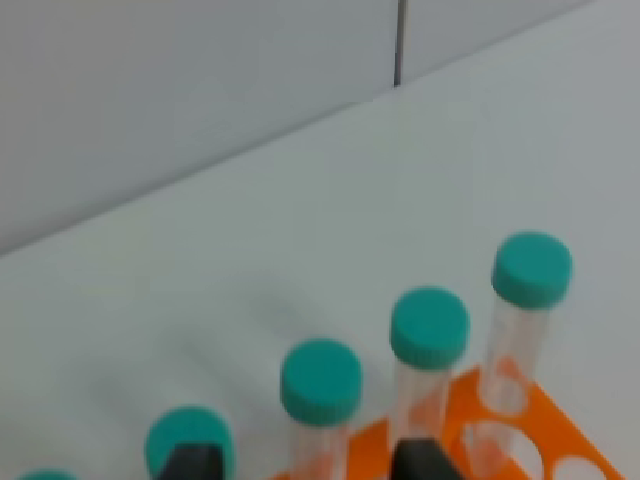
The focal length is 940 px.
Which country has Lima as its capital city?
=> Peru
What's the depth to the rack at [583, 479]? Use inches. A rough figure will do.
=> 15 in
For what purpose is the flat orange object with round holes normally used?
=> Holding tubes upright
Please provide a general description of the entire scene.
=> Several clear tubes with teal caps stand in a row on a pale surface, some of them in an orange holder with round holes. A light-coloured wall or panel with a dark vertical seam is visible behind them. The dark tips of a gripper appear at the bottom edge of the image.
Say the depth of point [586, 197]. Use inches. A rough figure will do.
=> 20 in
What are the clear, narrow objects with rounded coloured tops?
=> Capped plastic tubes or vials
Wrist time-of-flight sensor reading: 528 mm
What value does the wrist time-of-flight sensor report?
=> 528 mm
